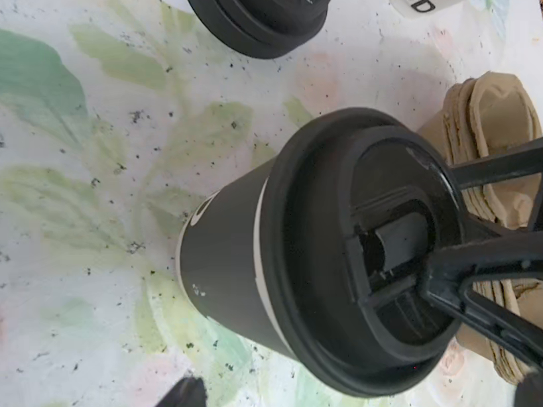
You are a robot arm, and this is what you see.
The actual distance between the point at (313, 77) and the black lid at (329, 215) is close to 19 cm.
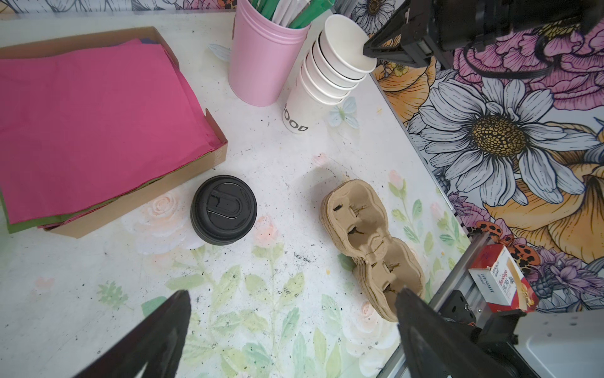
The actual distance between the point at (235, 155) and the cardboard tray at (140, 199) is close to 15 cm.
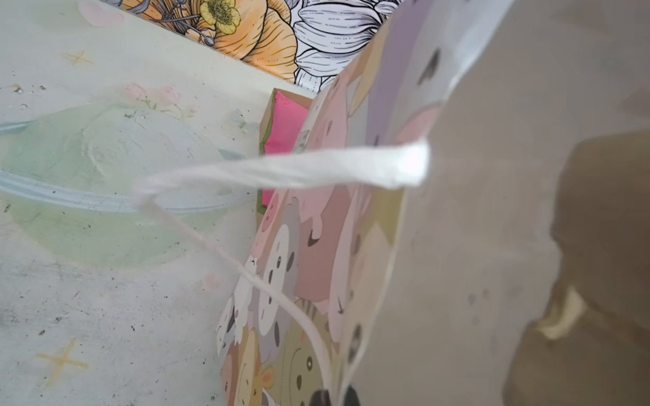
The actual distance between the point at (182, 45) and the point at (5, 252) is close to 35 cm.
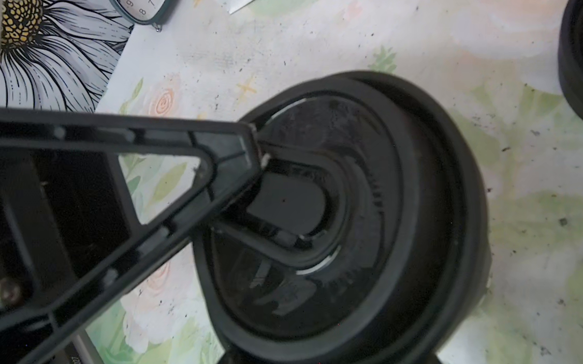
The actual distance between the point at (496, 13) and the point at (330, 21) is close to 13 cm.
